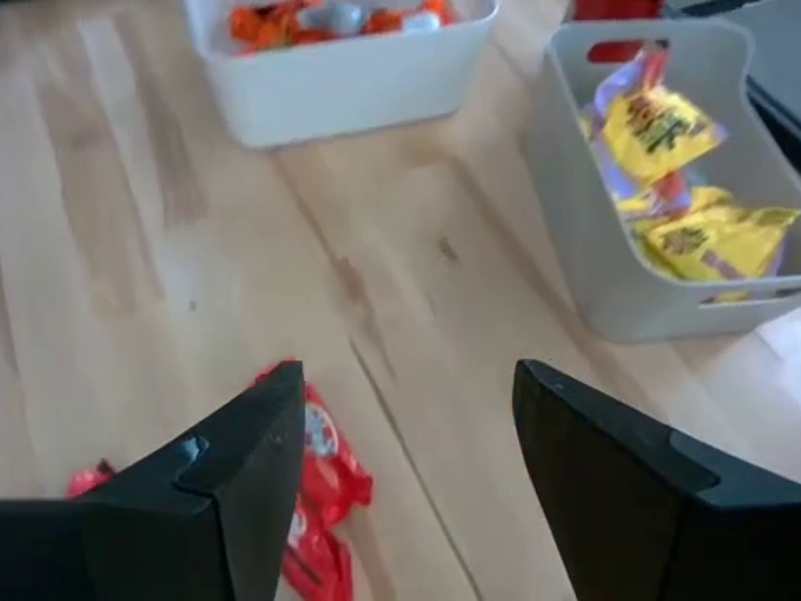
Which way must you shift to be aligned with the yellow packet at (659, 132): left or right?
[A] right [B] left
[A] right
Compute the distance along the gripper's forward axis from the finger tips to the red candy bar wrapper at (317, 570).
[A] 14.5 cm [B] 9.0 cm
[B] 9.0 cm
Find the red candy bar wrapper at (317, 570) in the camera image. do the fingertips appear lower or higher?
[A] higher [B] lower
[A] higher
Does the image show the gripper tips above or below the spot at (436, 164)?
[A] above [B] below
[B] below
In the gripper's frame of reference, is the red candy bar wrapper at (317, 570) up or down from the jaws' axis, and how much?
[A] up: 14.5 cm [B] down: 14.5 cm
[B] down: 14.5 cm
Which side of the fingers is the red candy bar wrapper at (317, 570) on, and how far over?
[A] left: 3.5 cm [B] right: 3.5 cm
[A] left: 3.5 cm
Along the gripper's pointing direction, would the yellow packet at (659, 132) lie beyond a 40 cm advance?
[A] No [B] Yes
[A] No
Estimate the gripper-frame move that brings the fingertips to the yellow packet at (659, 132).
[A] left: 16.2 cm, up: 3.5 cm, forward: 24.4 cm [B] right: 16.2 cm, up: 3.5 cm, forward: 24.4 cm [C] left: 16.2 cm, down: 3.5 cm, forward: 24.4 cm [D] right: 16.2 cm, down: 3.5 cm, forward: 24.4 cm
[B] right: 16.2 cm, up: 3.5 cm, forward: 24.4 cm
